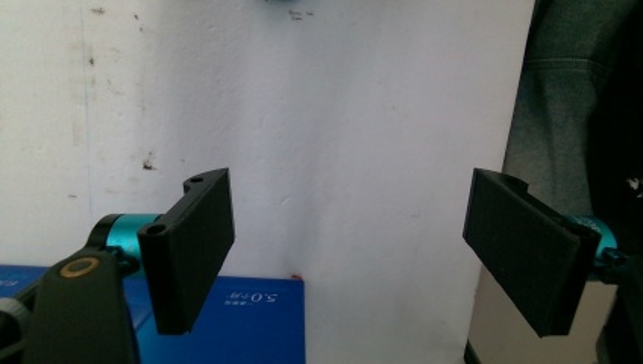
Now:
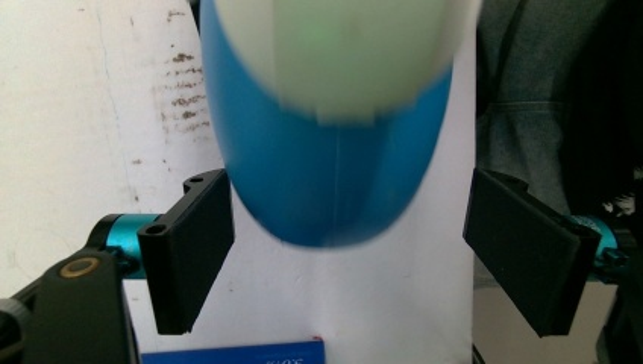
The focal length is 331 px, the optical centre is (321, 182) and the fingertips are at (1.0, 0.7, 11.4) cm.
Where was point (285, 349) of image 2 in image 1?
[257, 283]
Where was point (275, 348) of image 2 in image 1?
[245, 280]
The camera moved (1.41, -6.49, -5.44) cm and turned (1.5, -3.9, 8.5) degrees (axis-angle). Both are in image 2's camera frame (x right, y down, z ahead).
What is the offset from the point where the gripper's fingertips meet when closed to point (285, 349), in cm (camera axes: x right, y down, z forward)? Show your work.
Match in image 1: (257, 283)
Lens distortion: small
Without the rotation = (257, 283) rotated by (-1.5, 3.9, -8.5) degrees = (296, 298)
Disparity in y = 298 - 349 = -51 px
Pixels from centre = 298 - 182 = 116 px
Depth = (focal length × move down - pixels from centre × move ahead) / disparity = (331 × (-6.49) - 116 × (-5.44)) / (-51) = (-2148.19 - (-631.04)) / (-51) = -1517.15 / (-51) = 29.7 cm
Right of the camera ≈ -3.3 cm
Down from the camera ≈ 15.1 cm
Offset = (right, down, depth) - fingertips = (-3.3, 15.1, 29.7) - (1.0, 0.7, 11.4) = (-4.3, 14.4, 18.3) cm
Between the fingers? no
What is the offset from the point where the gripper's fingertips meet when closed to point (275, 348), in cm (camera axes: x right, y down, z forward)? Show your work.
Match in image 1: (245, 280)
Lens distortion: small
Without the rotation = (245, 280) rotated by (-1.5, 3.9, -8.5) degrees = (284, 297)
Disparity in y = 297 - 348 = -51 px
Pixels from centre = 297 - 182 = 115 px
Depth = (focal length × move down - pixels from centre × move ahead) / disparity = (331 × (-6.49) - 115 × (-5.44)) / (-51) = (-2148.19 - (-625.6)) / (-51) = -1522.59 / (-51) = 29.9 cm
Right of the camera ≈ -4.2 cm
Down from the camera ≈ 15.2 cm
Offset = (right, down, depth) - fingertips = (-4.2, 15.2, 29.9) - (1.0, 0.7, 11.4) = (-5.2, 14.5, 18.5) cm
Between the fingers? no
